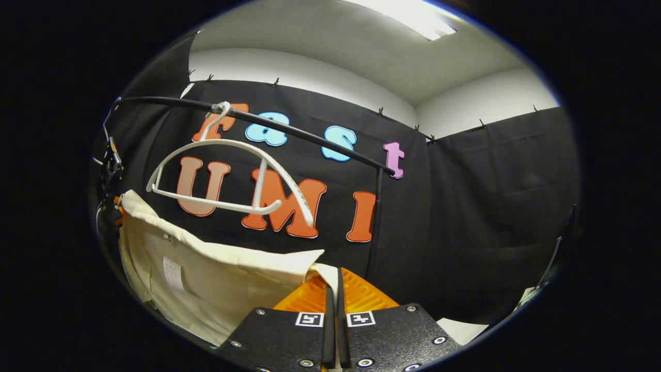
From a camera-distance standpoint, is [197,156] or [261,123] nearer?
[261,123]

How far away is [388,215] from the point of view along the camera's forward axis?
95.3 cm

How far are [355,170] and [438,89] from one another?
1.969 meters

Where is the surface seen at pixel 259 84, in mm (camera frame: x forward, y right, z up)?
(831, -496, 821)

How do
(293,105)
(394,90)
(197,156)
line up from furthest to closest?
(394,90) → (293,105) → (197,156)

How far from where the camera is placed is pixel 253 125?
78.0cm

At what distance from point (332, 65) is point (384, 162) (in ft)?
5.885

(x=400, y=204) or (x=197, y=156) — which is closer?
(x=197, y=156)

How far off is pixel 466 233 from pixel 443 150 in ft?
2.507

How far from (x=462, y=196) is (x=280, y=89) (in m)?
1.506

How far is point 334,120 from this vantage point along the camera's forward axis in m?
0.935

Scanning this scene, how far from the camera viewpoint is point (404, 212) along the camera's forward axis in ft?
3.280

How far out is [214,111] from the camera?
219mm

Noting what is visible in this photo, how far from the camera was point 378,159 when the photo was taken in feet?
3.234

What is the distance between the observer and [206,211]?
0.636 meters

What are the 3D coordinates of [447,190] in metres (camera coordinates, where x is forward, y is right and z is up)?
(1.017, 0.868, -0.005)

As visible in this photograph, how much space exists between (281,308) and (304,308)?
0.56 inches

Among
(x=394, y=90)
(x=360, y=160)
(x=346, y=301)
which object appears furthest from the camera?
(x=394, y=90)

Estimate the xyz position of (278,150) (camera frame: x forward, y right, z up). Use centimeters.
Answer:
(81.1, -28.1, 23.6)

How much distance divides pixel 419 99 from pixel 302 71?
163.3 cm

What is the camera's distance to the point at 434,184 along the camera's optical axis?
1128mm

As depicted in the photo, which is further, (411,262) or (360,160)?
(411,262)

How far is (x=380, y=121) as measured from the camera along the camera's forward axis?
41.56 inches
